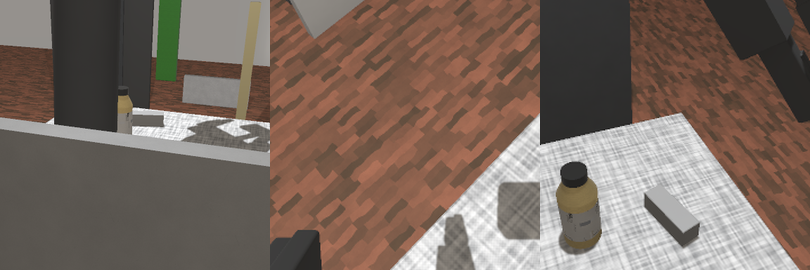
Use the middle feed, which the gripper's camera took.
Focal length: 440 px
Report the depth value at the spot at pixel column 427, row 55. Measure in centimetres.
~130.6 centimetres
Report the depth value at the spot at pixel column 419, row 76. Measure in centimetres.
~128.0 centimetres
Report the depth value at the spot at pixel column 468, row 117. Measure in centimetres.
~120.3 centimetres
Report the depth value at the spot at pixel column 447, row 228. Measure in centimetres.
~42.9 centimetres
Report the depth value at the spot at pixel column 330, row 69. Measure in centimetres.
~133.4 centimetres
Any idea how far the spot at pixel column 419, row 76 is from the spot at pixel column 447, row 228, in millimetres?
~891 millimetres
